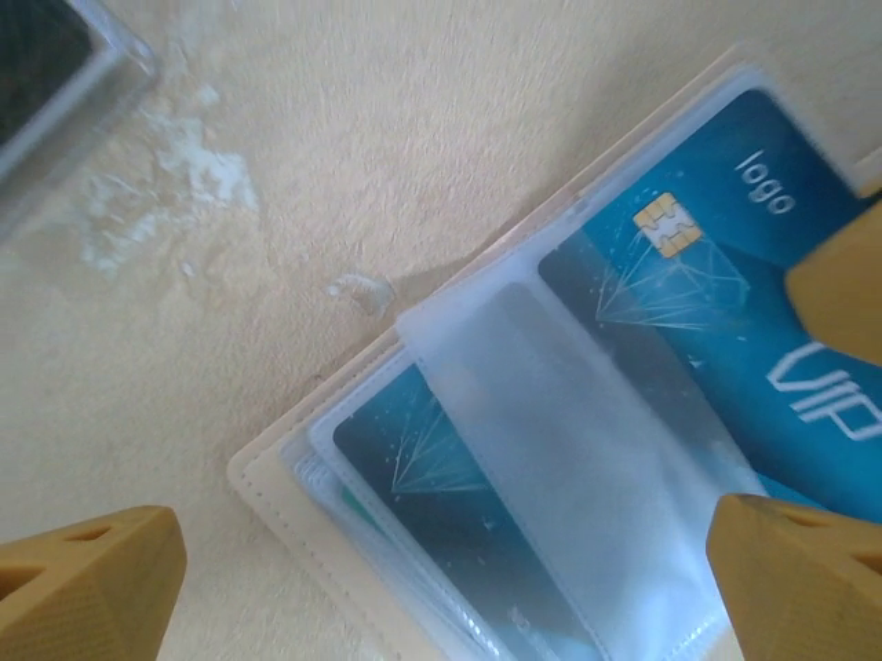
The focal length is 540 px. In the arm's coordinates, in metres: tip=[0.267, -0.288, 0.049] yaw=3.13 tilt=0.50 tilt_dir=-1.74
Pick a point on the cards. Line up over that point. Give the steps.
Cards: at (772, 344)
Where the gripper would land: (429, 484)
Gap right in the image ~ 0.074 m
Gap up in the image ~ 0.032 m
Image right, in the arm's axes = (cos(yaw), sin(yaw)) = (cos(3.13), sin(3.13)) = (-1.000, 0.012)
Image up, in the arm's axes = (-sin(yaw), cos(yaw)) = (-0.012, -1.000)
Move = gap right * image right + gap up * image up = 0.074 * (-1.000, 0.012) + 0.032 * (-0.012, -1.000) = (-0.074, -0.031) m
New position = tip + move = (0.267, -0.288) + (-0.074, -0.031) = (0.193, -0.319) m
Distance to move = sqrt((-0.074)**2 + (-0.031)**2) = 0.080 m
Lined up already (within 0.02 m)? 0.080 >= 0.02, so no
